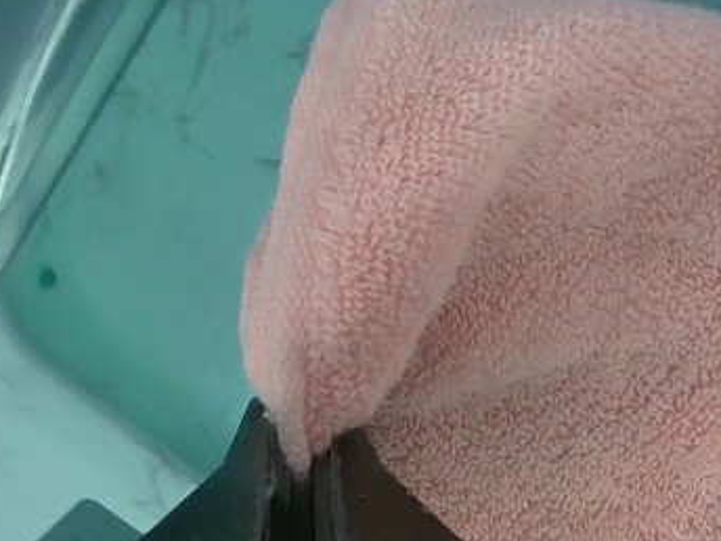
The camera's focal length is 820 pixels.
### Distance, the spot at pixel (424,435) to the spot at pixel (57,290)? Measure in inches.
6.7 inches or so.

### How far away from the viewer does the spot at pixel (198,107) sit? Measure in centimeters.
About 25.5 centimeters from the camera.

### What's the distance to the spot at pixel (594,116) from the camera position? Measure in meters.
Approximately 0.136 meters.

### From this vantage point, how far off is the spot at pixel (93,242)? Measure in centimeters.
Estimated at 26.9 centimeters.

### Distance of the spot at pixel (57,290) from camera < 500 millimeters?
Yes

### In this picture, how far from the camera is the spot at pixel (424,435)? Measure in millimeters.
It's about 151 millimeters away.

